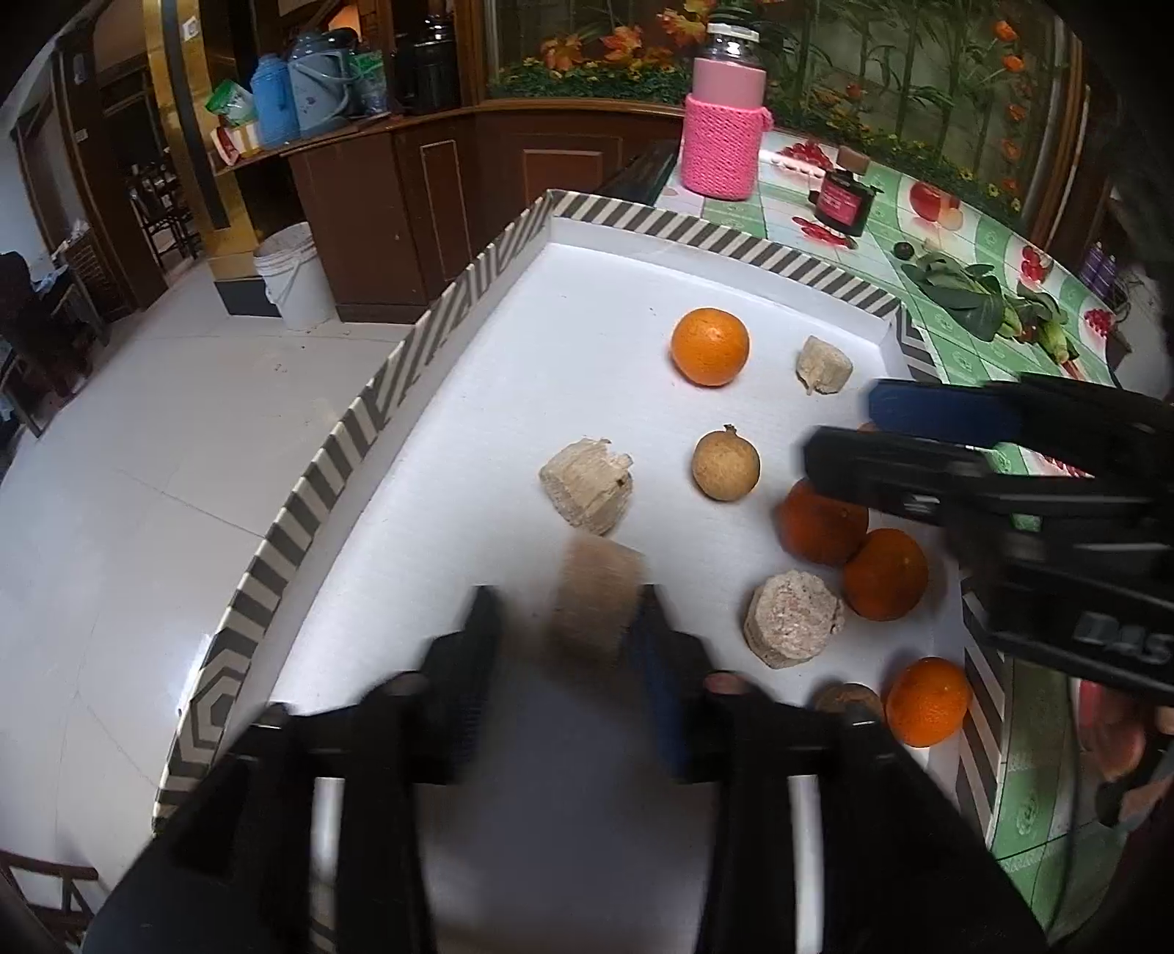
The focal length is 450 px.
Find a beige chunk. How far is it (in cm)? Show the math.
Pixel: (596, 595)
Edges: (577, 650), (613, 541)
Apparent span = √((613 − 577)² + (650 − 541)²) = 115 px
Physical span ≈ 3.0 cm
Distance = focal length × physical span ÷ apparent span = 450 × 3.0 ÷ 115 = 11.7 cm
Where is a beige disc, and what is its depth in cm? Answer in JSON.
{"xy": [793, 617], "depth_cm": 11.3}
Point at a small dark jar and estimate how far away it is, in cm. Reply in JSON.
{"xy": [839, 199], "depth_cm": 31.8}
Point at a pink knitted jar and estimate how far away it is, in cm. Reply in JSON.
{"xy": [721, 132], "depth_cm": 29.9}
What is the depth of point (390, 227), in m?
1.156
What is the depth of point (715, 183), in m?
0.345
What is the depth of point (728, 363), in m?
0.171
